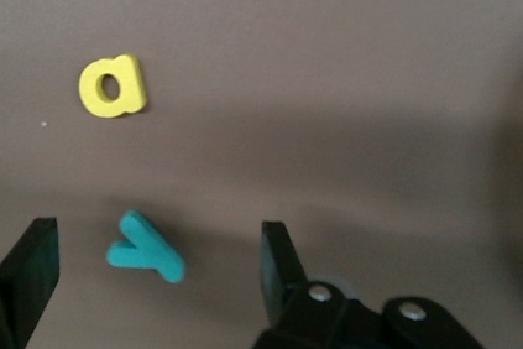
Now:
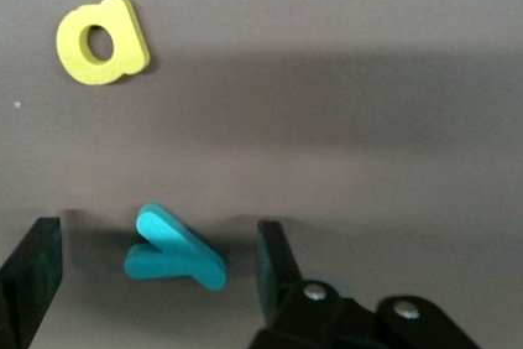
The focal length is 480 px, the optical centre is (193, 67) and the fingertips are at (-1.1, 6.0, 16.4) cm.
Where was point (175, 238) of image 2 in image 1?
[148, 239]
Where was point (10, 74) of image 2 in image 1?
[40, 101]
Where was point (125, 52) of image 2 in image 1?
[128, 96]
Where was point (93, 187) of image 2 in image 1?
[90, 192]
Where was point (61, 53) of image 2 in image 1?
[81, 91]
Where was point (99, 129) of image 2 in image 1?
[101, 149]
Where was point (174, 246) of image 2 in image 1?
[147, 245]
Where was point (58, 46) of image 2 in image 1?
[80, 86]
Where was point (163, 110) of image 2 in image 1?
[151, 141]
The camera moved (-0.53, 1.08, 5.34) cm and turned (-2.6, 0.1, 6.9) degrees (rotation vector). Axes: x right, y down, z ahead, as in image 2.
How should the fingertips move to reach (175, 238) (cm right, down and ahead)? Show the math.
Match in image 1: (148, 239)
Lens distortion: small
With the camera's turn undone = (148, 239) rotated by (2.6, -0.1, -6.9) degrees = (167, 219)
Parallax in y = 219 - 238 = -19 px
Pixels from centre = 219 - 67 = 152 px
Depth = (focal length * move down - pixels from centre * move ahead) / parallax = (480 * 1.08 - 152 * 5.34) / (-19) = (518.4 - 811.68) / (-19) = -293.28 / (-19) = 15.4 cm
Right of the camera = (x - centre x) * depth / focal length = (175 - 193) * 15.4 / 480 = -0.6 cm
Down from the camera = (y - centre y) * depth / focal length = (238 - 67) * 15.4 / 480 = 5.5 cm
Offset = (right, down, depth) - fingertips = (-0.6, 5.5, 15.4) - (-1.1, 6.0, 16.4) = (0.5, -0.5, -1.0) cm
Between the fingers? yes
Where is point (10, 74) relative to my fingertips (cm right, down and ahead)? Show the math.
Match in image 1: (40, 101)
Lens distortion: small
With the camera's turn undone = (40, 101) rotated by (2.6, -0.1, -6.9) degrees = (43, 97)
Parallax in x = 43 - 10 = 33 px
Pixels from centre = 43 - 193 = -150 px
Depth = (focal length * move right - pixels from centre * move ahead) / parallax = (480 * (-0.53) - (-150) * 5.34) / 33 = (-254.4 - (-801)) / 33 = 546.6 / 33 = 16.6 cm
Right of the camera = (x - centre x) * depth / focal length = (10 - 193) * 16.6 / 480 = -6.3 cm
Down from the camera = (y - centre y) * depth / focal length = (74 - 67) * 16.6 / 480 = 0.2 cm
Offset = (right, down, depth) - fingertips = (-6.3, 0.2, 16.6) - (-1.1, 6.0, 16.4) = (-5.2, -5.8, 0.2) cm
Between the fingers? no
